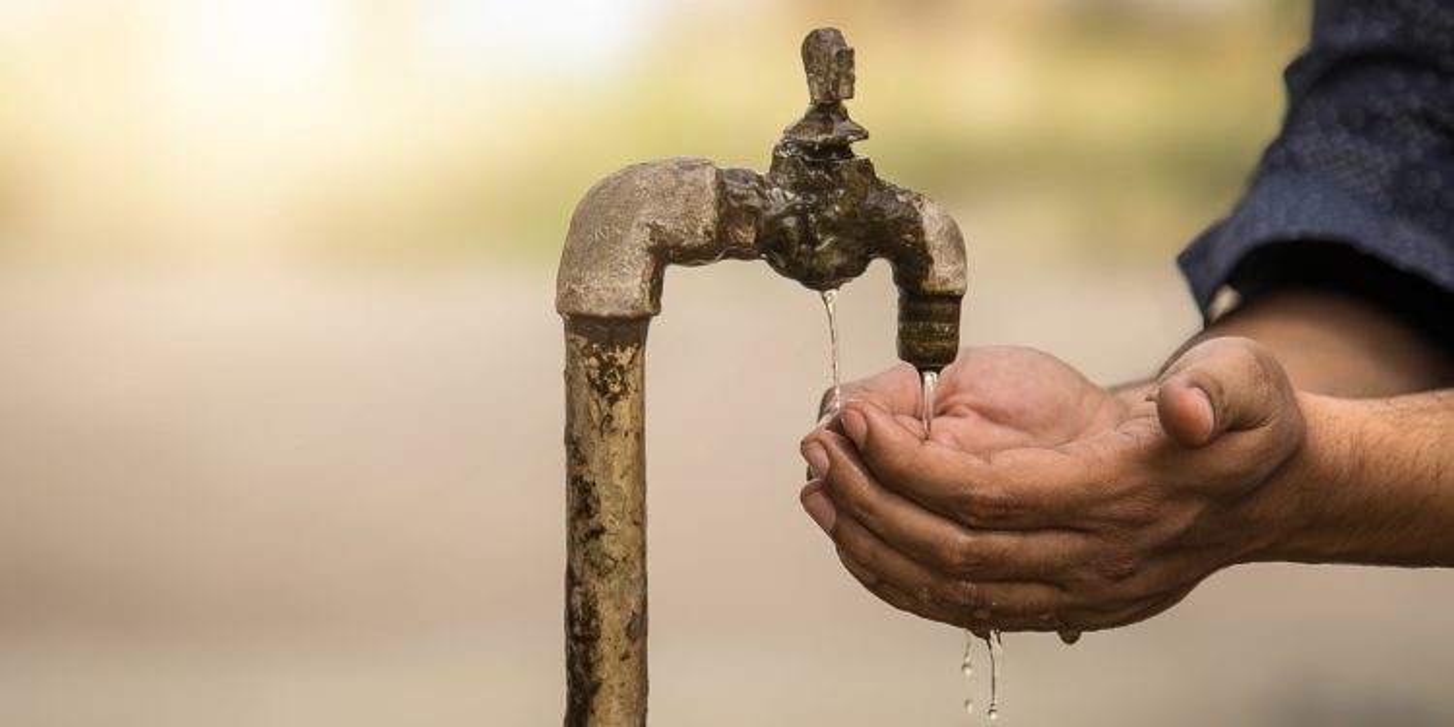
> Find the distance between the pipe elbow joint near column 640, row 237 and the camera.
A: 81.0 cm
B: 40.5 cm
A
> Find the distance between pixel column 780, row 235 and the camera.
A: 82.5 cm
B: 125.2 cm
A
> Find the distance between pixel column 1185, row 390 and the camera.
A: 39.8 cm
B: 83.3 cm
B
> Find the distance between pixel column 760, row 225 and the camera.
A: 82.3 cm
B: 44.9 cm
A
> Find the distance between pixel column 797, row 185 and the camera.
A: 43.3 cm
B: 82.5 cm
B
> Based on this photo, what's the distance between pixel column 780, row 235 and the pipe elbow joint near column 640, row 237?
A: 1.5 cm
B: 4.6 cm
C: 0.9 cm
D: 2.7 cm
B
